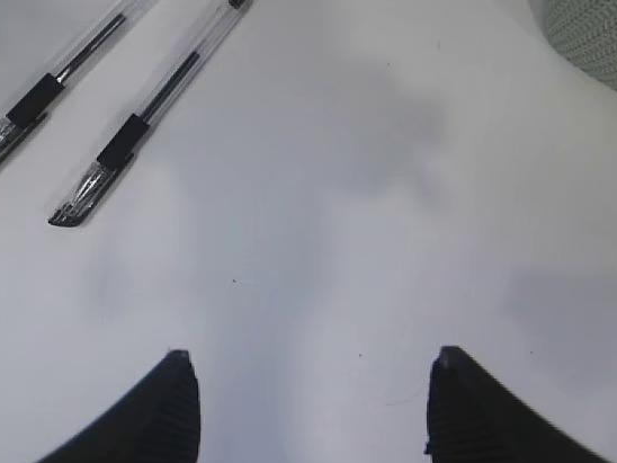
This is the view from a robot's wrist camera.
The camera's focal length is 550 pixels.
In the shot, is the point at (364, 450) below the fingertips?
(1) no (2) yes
(2)
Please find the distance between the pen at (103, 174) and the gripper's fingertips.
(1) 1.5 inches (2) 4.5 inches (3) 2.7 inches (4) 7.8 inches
(4)
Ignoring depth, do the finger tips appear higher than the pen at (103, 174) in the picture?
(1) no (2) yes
(1)
